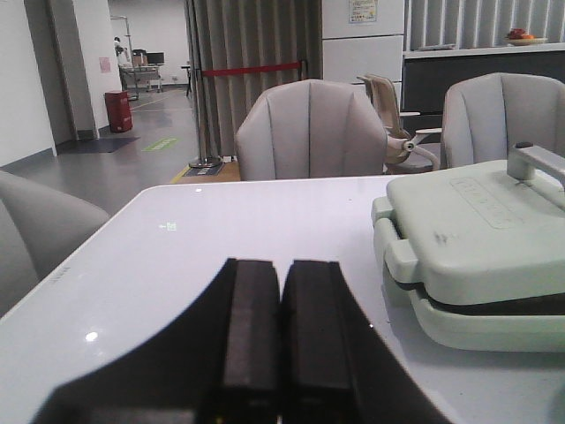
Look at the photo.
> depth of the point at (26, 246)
Somewhere near 71.2 cm.
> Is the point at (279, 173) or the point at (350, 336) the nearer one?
The point at (350, 336).
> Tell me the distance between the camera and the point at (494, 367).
38.1 cm from the camera.
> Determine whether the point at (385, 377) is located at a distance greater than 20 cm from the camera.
no
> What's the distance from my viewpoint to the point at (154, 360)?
I'd estimate 7.1 cm.
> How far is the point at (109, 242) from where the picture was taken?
About 68.7 cm from the camera.
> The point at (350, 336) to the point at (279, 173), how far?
Estimated: 144.6 cm.
